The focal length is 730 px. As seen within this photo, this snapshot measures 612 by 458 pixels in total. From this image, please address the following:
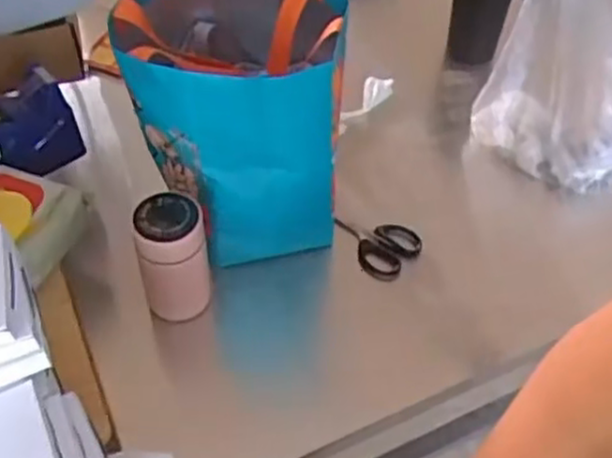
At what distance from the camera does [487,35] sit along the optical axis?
3.413ft

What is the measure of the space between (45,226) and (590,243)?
1.890 feet

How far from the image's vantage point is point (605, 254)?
81.6cm

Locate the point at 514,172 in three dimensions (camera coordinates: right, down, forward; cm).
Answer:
(25.0, -6.8, 88.4)

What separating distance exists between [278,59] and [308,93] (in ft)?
0.62

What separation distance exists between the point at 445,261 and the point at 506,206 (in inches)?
4.92

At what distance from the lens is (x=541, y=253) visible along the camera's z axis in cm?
82.4

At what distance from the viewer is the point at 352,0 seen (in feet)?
4.18

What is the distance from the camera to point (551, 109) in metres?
0.86

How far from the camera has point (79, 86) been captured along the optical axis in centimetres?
91.7

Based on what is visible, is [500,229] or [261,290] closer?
[261,290]

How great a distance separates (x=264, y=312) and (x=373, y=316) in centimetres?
11.6

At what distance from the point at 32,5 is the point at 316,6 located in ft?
1.21

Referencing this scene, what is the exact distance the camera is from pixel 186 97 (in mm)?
617

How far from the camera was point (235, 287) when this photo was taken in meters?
0.76

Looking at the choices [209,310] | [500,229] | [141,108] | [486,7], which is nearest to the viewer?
[141,108]

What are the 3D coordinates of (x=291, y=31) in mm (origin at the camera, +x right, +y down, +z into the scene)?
(-14, -203, 742)

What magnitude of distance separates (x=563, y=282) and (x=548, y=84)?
0.756 feet

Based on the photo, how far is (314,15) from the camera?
0.72m

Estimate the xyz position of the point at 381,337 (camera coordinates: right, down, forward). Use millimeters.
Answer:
(81, 116, 790)

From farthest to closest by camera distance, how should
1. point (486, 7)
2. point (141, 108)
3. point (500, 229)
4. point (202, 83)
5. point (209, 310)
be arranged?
point (486, 7) → point (500, 229) → point (209, 310) → point (141, 108) → point (202, 83)

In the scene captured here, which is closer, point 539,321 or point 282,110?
point 282,110

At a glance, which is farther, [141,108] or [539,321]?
[539,321]
